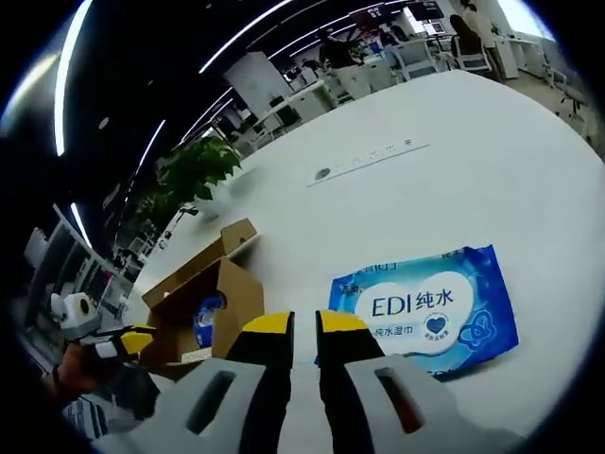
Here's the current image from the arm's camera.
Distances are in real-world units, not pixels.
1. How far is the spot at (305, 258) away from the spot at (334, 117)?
26.0 inches
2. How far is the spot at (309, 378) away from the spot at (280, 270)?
7.3 inches
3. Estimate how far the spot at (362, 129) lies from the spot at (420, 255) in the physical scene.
17.5 inches
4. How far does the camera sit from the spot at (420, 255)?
8.1 inches
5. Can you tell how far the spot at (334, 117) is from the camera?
29.0 inches
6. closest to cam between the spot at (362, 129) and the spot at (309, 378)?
The spot at (309, 378)
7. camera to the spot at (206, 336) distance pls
9.0 inches
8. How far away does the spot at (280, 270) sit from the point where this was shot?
12.9 inches
